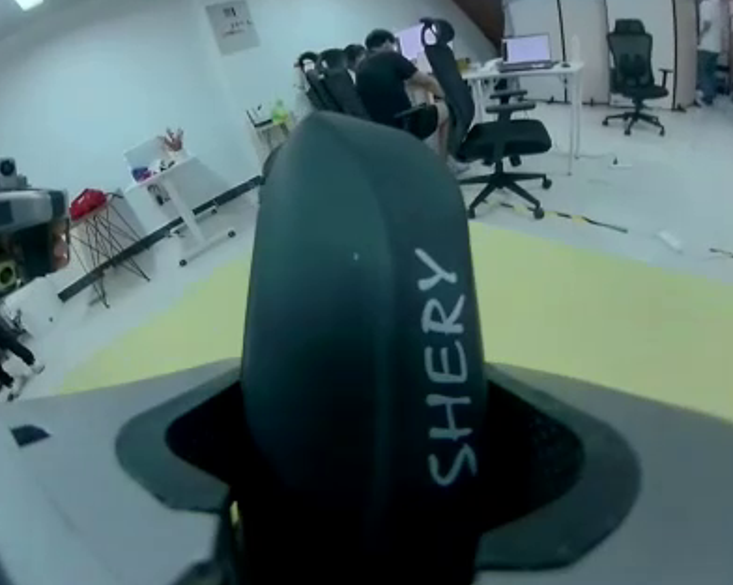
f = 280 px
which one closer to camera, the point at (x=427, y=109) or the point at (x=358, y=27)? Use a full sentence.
Between the point at (x=427, y=109) and the point at (x=358, y=27), the one that comes first in depth is the point at (x=427, y=109).
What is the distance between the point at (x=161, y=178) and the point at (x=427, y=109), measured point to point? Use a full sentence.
A straight line from the point at (x=161, y=178) to the point at (x=427, y=109) would be 6.7 feet long.
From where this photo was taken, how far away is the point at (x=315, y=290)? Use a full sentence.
Along the camera's viewing axis, the point at (x=315, y=290) is 0.3 feet out.
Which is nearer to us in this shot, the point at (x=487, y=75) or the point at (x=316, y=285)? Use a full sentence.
For the point at (x=487, y=75) versus the point at (x=316, y=285), closer to the camera is the point at (x=316, y=285).
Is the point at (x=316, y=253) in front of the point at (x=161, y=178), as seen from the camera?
Yes.
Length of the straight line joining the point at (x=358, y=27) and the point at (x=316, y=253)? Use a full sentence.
The point at (x=358, y=27) and the point at (x=316, y=253) are 15.1 feet apart.
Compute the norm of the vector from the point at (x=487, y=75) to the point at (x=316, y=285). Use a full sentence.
The point at (x=316, y=285) lies at a distance from the point at (x=487, y=75) of about 7.0 feet.
